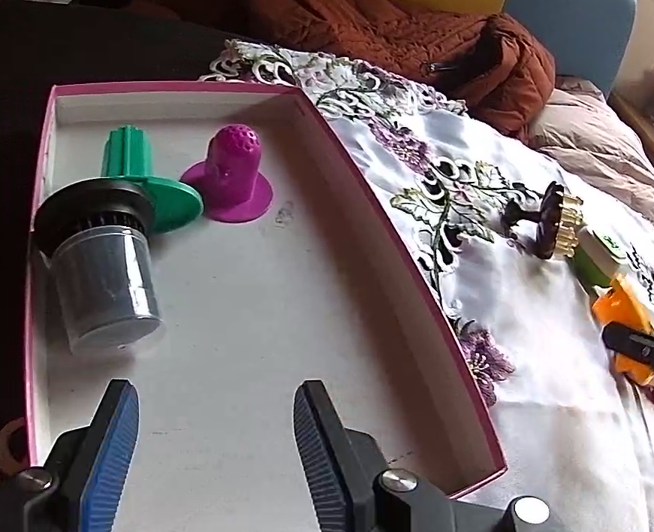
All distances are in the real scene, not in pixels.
The distance from pixel column 466, row 120 to pixel column 400, row 303 is 33 cm.
Of pixel column 590, row 174 and pixel column 466, row 120, the more remote from the camera is pixel column 590, row 174.
Out of pixel column 400, row 303 and pixel column 208, row 334, closest to the camera is pixel column 208, row 334.
Relative to the camera, pixel column 179, row 164 sits at a depth of 28 cm.
